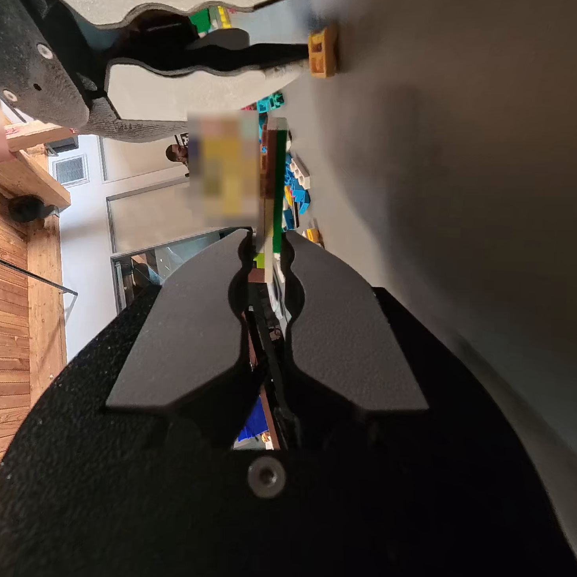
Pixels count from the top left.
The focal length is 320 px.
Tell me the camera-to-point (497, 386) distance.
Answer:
Roughly 0.080 m.
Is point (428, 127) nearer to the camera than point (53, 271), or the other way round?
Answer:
Point (428, 127).
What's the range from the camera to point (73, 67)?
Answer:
Roughly 0.116 m.
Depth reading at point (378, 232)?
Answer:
Roughly 0.113 m.
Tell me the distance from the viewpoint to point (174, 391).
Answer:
Roughly 0.067 m.
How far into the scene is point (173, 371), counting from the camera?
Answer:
Roughly 0.071 m.
